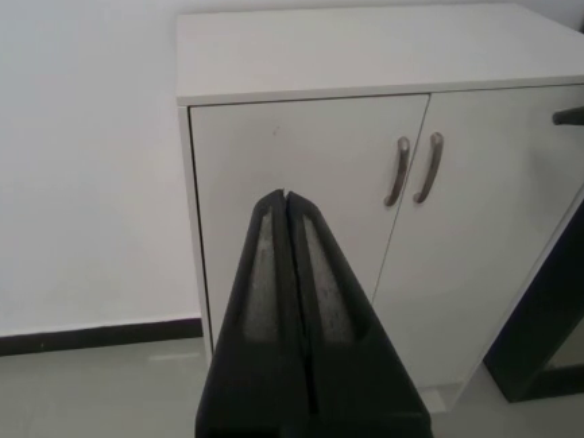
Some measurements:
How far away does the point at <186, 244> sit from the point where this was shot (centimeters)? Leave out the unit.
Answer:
99.3
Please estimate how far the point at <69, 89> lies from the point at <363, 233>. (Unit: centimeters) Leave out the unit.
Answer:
54.4
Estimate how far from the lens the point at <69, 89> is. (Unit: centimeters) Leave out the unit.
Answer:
72.7
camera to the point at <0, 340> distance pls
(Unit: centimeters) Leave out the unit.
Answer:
106.1
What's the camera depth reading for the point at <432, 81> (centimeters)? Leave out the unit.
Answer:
51.0
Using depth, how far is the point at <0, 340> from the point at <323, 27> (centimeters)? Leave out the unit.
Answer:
106.5
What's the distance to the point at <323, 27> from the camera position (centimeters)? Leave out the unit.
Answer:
64.4
